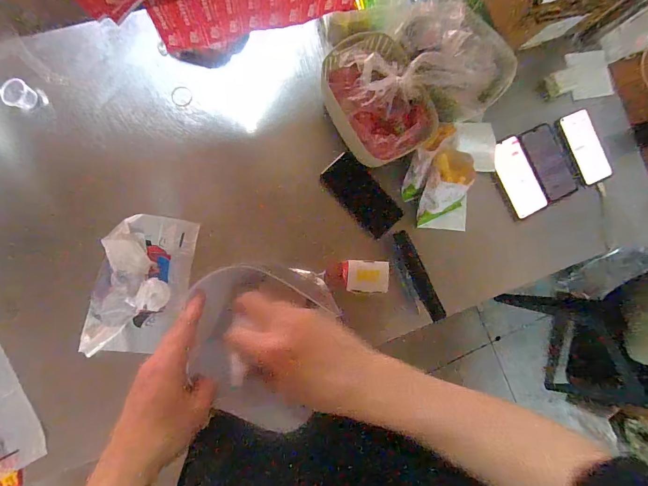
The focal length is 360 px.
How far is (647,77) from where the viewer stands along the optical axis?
0.777 m

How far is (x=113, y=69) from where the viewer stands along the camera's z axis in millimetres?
628

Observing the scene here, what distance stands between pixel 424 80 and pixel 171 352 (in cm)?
54.6

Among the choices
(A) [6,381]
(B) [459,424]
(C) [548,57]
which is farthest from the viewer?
(C) [548,57]

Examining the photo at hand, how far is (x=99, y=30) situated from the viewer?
0.626 m

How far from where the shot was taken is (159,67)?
0.643 m

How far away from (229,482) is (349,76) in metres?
0.579

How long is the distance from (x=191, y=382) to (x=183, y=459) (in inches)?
2.64

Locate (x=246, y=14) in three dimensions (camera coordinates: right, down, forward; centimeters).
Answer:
(-7.2, -21.3, 34.0)

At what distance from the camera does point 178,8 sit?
1.006ft

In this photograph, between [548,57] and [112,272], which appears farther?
[548,57]

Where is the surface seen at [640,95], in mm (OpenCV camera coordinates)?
(685, -319, 789)

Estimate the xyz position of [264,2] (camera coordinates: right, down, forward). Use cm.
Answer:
(-5.4, -21.9, 33.1)

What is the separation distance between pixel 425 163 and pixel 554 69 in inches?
14.23

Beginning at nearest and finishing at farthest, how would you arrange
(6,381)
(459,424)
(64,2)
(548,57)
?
1. (64,2)
2. (459,424)
3. (6,381)
4. (548,57)

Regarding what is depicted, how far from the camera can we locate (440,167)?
22.93 inches

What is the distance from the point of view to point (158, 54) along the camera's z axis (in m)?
0.646

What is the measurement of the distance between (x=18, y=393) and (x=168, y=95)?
54.5 cm

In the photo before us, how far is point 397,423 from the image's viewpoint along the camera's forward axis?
0.375 m

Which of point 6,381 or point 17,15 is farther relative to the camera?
point 6,381

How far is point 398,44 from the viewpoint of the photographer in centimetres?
62.0

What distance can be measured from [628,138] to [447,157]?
1.824ft

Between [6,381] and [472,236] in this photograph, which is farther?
[472,236]
